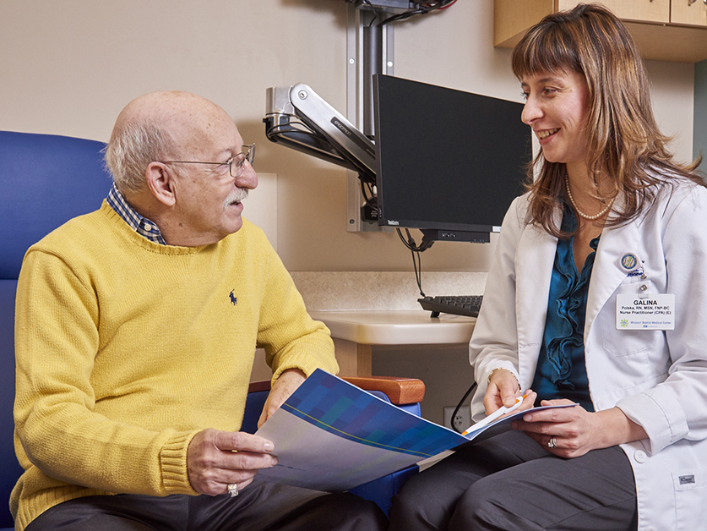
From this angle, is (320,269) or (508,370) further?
(320,269)

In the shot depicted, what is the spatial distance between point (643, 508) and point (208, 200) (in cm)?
76

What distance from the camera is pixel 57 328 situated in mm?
1007

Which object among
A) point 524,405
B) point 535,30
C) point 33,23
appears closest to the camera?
point 524,405

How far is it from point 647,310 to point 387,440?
0.49m

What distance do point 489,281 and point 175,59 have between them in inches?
40.7

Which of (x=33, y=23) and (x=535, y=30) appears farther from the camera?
(x=33, y=23)

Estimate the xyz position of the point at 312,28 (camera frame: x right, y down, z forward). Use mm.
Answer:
(-110, -633, 2041)

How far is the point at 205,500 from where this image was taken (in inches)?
43.6

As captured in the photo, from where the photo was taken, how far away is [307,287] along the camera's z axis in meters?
2.03

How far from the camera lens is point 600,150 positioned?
1230 millimetres

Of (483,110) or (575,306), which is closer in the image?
(575,306)

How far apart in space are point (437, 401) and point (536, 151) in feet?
2.57

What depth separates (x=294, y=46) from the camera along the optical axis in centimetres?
203

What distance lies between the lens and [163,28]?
1.93 meters

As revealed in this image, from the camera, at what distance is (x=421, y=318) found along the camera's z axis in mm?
1656

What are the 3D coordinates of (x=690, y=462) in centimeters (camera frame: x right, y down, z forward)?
(49, 29, 110)

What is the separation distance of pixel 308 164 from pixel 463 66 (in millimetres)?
534

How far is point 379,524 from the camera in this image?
42.2 inches

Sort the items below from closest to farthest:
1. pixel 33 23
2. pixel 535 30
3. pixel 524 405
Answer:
pixel 524 405
pixel 535 30
pixel 33 23

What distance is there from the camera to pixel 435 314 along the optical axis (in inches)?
65.8

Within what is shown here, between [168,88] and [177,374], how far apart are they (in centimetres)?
103

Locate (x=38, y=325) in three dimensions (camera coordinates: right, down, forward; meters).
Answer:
(-0.40, 0.08, 1.00)
